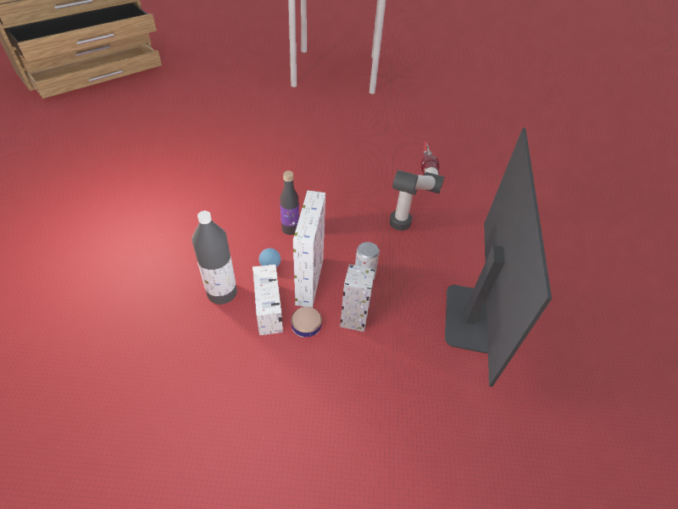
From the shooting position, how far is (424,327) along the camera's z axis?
50.59 inches

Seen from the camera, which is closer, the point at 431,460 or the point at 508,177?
the point at 431,460

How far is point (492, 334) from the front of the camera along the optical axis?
3.545ft

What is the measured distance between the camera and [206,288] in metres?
1.267

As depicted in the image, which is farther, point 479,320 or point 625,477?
point 479,320

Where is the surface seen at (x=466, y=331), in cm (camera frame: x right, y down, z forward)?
(36.1, 21.7, 127.1)

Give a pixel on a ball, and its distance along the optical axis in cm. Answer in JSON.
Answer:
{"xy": [269, 257], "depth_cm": 135.0}

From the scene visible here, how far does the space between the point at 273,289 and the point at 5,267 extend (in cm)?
83.5

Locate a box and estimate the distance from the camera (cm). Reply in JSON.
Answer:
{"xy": [357, 297], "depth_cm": 115.4}

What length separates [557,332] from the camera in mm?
1296

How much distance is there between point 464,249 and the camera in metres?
1.498

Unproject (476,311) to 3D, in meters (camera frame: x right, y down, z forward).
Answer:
(0.380, 0.158, 1.242)

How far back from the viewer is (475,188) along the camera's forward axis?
1717mm

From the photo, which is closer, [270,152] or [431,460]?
[431,460]

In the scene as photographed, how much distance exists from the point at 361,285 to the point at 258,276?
307 millimetres

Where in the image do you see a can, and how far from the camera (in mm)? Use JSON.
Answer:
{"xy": [306, 321], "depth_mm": 1235}

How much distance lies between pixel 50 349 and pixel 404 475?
952mm

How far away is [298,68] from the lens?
2.299 metres

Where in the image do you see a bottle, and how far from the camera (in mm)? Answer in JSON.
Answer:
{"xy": [214, 260], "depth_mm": 1161}

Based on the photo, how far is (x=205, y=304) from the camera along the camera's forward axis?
4.257 ft

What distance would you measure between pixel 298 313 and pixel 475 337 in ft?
1.641
